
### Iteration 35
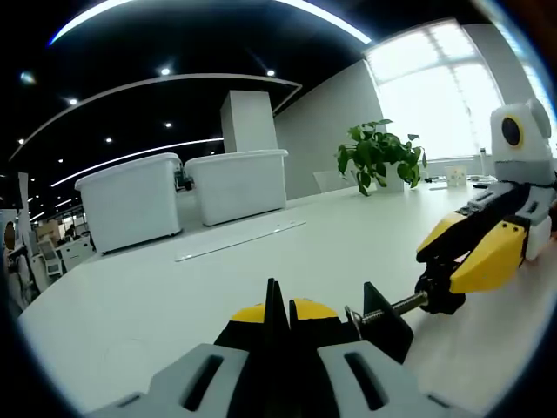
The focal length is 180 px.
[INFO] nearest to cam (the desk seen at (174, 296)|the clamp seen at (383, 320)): the clamp

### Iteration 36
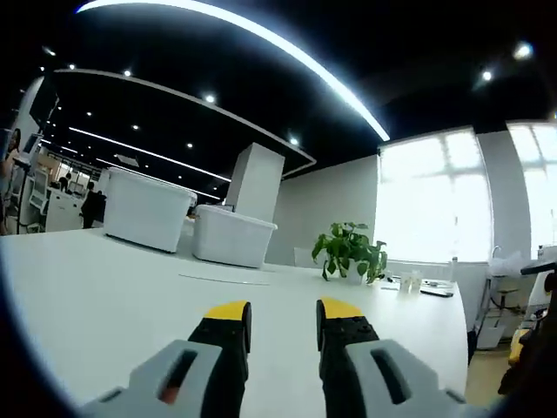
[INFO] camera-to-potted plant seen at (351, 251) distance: 33.9 inches

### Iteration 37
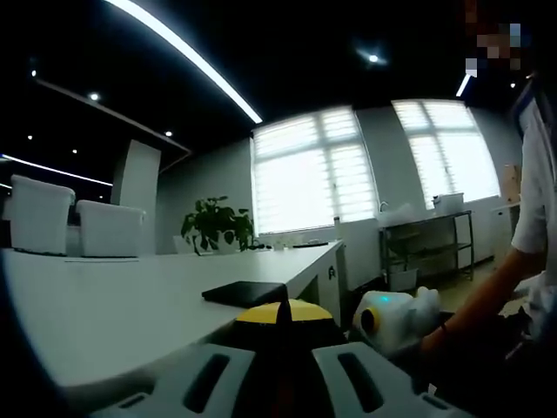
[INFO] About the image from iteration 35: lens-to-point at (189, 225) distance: 29.2 inches
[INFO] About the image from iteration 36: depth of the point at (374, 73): 62.4 inches

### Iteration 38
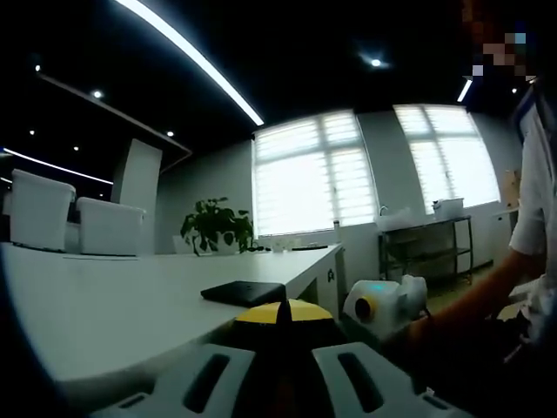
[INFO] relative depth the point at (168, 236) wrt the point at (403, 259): 65.4 inches
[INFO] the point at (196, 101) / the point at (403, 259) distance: 139.1 inches
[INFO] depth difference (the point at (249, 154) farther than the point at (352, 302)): 109.2 inches
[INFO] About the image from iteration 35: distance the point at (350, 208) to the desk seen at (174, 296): 18.7 inches
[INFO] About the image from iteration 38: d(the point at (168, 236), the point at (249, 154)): 95.4 inches

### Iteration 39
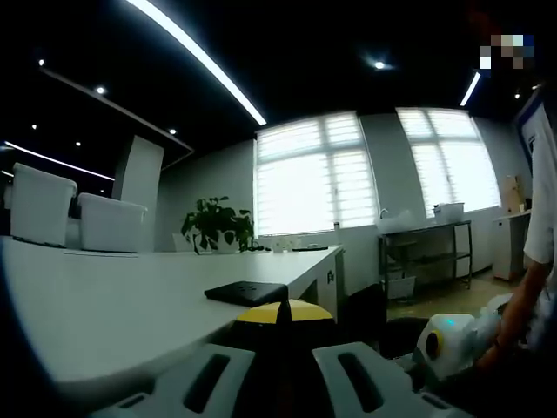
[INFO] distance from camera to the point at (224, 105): 97.9 inches
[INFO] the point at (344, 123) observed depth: 98.9 inches
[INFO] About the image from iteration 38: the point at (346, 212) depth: 90.0 inches

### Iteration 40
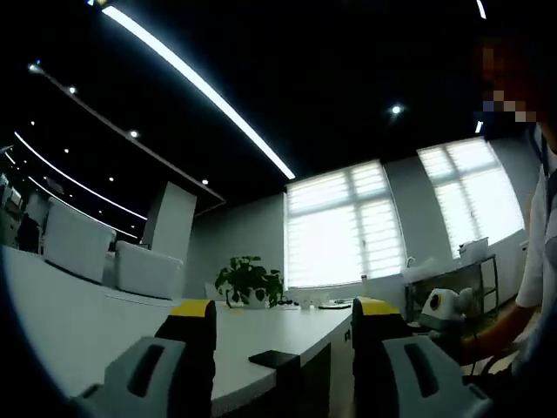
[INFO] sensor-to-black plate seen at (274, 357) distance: 7.1 inches
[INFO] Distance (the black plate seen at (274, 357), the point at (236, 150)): 116.0 inches
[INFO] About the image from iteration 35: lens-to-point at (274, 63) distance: 89.2 inches
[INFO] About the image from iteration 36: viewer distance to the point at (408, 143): 89.1 inches
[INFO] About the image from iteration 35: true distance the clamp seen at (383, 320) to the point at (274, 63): 130.4 inches
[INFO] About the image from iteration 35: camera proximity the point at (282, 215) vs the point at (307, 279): the point at (307, 279)
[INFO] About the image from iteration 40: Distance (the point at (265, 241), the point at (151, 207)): 90.3 inches
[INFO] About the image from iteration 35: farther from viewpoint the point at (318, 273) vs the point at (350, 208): the point at (350, 208)
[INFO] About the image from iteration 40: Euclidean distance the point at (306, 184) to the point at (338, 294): 74.9 inches
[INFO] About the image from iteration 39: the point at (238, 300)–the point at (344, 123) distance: 116.6 inches
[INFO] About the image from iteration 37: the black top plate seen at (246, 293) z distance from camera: 5.0 inches
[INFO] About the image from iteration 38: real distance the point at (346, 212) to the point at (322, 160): 32.5 inches
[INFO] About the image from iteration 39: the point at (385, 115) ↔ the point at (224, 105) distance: 101.1 inches
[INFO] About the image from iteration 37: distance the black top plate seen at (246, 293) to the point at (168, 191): 173.4 inches
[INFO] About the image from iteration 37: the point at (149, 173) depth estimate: 102.5 inches
